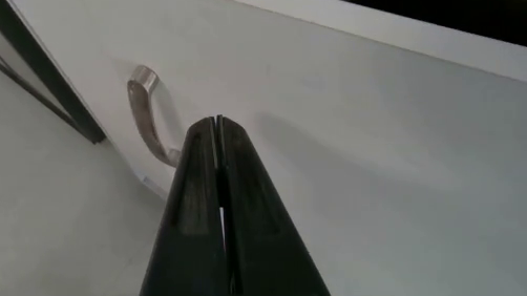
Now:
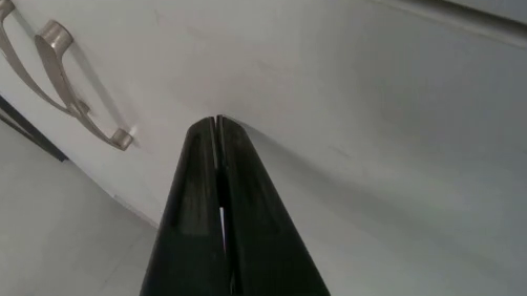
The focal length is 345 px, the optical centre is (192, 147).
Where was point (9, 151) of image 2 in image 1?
[43, 131]
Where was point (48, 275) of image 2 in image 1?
[74, 251]
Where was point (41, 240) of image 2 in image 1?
[69, 218]
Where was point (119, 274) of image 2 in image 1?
[141, 255]
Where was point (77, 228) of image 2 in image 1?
[103, 208]
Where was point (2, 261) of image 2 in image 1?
[31, 234]
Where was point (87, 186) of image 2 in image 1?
[116, 169]
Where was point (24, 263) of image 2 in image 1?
[51, 238]
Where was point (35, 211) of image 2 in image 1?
[64, 189]
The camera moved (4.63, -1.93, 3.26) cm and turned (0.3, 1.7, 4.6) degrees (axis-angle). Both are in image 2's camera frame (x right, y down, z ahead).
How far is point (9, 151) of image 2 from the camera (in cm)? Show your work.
Same point in image 1: (43, 131)
Lens distortion: small
With the camera's turn undone = (43, 131) rotated by (-0.3, -1.7, -4.6) degrees = (30, 145)
Disparity in x = 30 − 9 = 21 px
Pixels from centre = 30 − 192 = -162 px
Depth = (focal length × move right − pixels from centre × move ahead) ÷ disparity = (345 × 4.63 − (-162) × 3.26) ÷ 21 = (1597.35 − (-528.12)) ÷ 21 = 2125.47 ÷ 21 = 101.2 cm
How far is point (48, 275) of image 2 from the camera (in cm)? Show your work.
Same point in image 1: (74, 251)
Lens distortion: small
With the camera's turn undone = (74, 251) rotated by (-0.3, -1.7, -4.6) degrees = (71, 264)
Disparity in x = 71 − 48 = 23 px
Pixels from centre = 71 − 192 = -121 px
Depth = (focal length × move right − pixels from centre × move ahead) ÷ disparity = (345 × 4.63 − (-121) × 3.26) ÷ 23 = (1597.35 − (-394.46)) ÷ 23 = 1991.81 ÷ 23 = 86.6 cm
